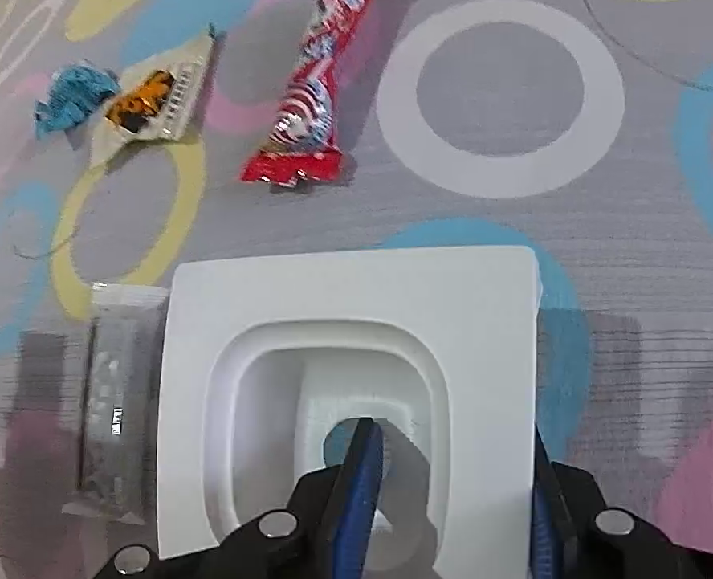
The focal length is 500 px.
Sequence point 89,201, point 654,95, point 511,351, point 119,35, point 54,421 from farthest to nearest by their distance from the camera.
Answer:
point 119,35 → point 89,201 → point 54,421 → point 654,95 → point 511,351

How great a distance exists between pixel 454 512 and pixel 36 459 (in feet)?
0.735

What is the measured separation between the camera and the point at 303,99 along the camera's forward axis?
0.612 ft

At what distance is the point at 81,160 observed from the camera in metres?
0.249

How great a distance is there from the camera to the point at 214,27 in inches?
9.68

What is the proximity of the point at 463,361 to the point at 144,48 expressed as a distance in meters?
0.282

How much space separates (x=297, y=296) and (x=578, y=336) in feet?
0.315

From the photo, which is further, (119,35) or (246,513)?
(119,35)

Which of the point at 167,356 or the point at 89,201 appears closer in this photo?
the point at 167,356

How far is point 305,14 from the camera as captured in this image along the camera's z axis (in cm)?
23.0

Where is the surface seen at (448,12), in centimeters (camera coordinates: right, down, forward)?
(3.8, -13.2, 20.6)

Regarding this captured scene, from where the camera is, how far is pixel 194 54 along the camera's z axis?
237mm

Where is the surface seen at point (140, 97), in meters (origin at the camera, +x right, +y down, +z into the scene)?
(-0.118, -0.100, 0.231)

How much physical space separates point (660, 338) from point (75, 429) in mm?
248

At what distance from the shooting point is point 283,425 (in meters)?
0.123

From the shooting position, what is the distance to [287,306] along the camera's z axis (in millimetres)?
112

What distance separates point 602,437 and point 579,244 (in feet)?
0.221

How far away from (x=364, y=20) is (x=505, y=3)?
68 mm

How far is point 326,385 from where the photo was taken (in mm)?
117

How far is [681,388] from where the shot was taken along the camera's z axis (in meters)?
0.136

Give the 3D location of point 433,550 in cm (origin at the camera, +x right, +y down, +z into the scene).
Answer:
(1.4, 5.3, 8.9)

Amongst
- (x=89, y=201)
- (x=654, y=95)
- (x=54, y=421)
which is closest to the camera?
(x=654, y=95)

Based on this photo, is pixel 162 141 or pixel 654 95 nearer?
pixel 654 95
